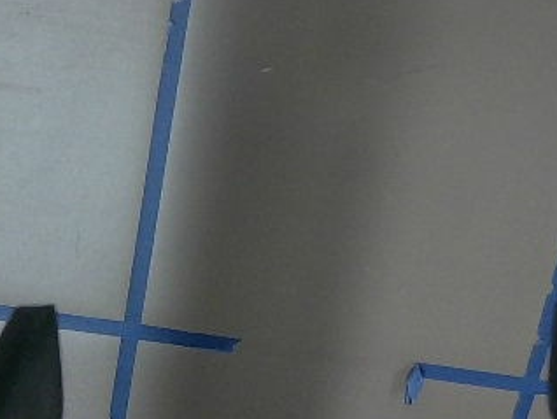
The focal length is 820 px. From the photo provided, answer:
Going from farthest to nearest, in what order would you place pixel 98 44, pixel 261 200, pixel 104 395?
pixel 104 395
pixel 261 200
pixel 98 44

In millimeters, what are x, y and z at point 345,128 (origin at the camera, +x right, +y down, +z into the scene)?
(36, -43, 441)

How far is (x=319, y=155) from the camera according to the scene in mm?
446

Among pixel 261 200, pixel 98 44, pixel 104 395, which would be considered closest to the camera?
pixel 98 44

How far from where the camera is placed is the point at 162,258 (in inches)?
18.17

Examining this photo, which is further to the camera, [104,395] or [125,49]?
[104,395]

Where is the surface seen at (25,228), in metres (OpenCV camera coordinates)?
(-0.140, 0.011, 0.450)

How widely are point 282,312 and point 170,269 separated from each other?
6.9 centimetres

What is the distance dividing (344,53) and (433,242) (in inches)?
4.72

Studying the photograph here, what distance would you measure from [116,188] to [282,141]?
94mm

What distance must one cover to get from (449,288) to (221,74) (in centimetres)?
17.9

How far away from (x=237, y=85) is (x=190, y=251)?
0.099 metres

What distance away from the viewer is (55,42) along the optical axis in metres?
0.416

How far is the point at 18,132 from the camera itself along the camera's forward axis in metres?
0.431

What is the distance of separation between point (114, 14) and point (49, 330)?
302mm

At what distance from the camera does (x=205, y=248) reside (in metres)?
0.461

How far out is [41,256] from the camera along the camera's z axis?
457 mm

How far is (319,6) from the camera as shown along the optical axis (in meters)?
0.417

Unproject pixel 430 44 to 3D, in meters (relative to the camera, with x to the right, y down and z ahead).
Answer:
(0.080, -0.086, 0.428)

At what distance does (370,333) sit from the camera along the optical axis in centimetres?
48.6

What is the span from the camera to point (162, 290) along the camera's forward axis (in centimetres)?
46.9

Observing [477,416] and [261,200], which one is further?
[477,416]

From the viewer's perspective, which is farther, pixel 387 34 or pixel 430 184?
pixel 430 184
